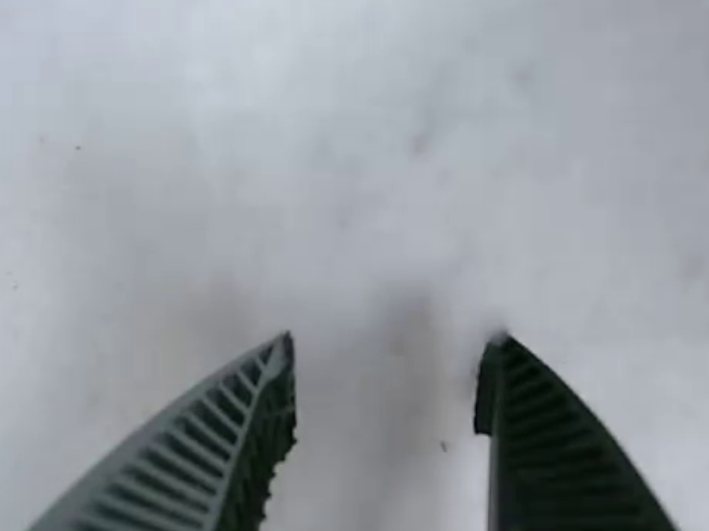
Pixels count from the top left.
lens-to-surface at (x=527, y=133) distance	14.4 cm
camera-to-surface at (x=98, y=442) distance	15.2 cm
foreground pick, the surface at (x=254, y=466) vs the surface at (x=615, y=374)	the surface at (x=254, y=466)
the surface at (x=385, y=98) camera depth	15.5 cm
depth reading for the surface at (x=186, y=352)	15.6 cm
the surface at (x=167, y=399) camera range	15.2 cm
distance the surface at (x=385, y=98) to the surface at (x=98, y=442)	9.8 cm
